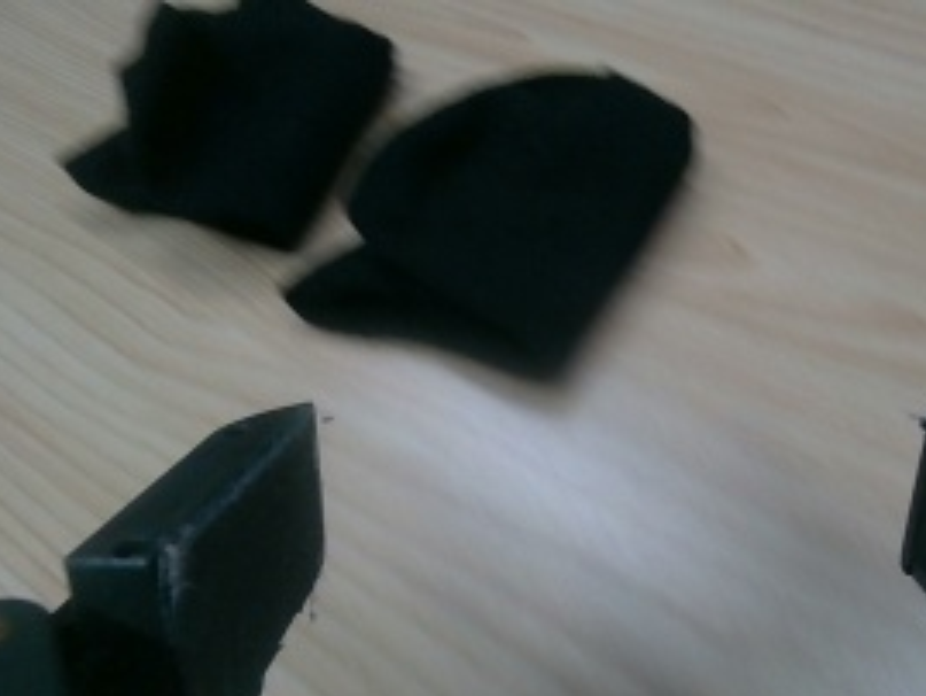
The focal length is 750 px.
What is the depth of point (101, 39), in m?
0.292
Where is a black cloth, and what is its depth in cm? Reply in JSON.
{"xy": [253, 80], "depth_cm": 21.8}
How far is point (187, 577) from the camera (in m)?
0.064
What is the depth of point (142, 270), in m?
0.216
